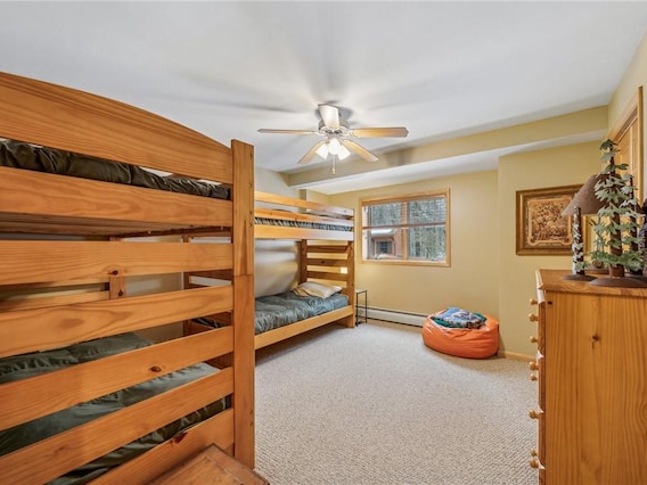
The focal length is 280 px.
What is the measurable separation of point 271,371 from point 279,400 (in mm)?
536

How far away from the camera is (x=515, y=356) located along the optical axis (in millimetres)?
2913

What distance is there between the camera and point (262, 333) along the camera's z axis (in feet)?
9.41

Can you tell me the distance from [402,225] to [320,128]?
256 cm

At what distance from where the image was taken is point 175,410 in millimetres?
1104

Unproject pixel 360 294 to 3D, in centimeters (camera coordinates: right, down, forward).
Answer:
(66, 90, 483)

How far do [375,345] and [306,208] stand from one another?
6.39ft

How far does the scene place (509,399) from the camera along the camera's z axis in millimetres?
2163

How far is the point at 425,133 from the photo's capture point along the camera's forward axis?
9.50ft

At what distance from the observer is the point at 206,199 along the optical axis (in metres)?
1.20

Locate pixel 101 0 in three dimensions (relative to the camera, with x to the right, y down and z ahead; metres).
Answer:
(-1.02, -1.12, 1.34)

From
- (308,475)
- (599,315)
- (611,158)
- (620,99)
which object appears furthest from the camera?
(620,99)

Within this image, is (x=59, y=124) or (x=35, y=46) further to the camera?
(x=35, y=46)

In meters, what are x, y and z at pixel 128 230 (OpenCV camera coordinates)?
(-1.47, -0.09, 2.19)

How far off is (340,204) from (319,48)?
3.51 m

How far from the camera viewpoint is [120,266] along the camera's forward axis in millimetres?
950

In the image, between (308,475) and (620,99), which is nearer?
(308,475)

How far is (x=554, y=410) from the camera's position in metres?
0.87

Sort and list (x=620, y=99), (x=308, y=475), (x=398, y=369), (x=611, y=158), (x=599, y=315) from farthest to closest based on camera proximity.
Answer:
(x=398, y=369)
(x=620, y=99)
(x=308, y=475)
(x=611, y=158)
(x=599, y=315)

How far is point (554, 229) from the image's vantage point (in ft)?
9.02

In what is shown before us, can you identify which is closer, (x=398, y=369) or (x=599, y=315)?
(x=599, y=315)

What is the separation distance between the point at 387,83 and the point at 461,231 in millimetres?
2578

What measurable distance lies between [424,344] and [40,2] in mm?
3994
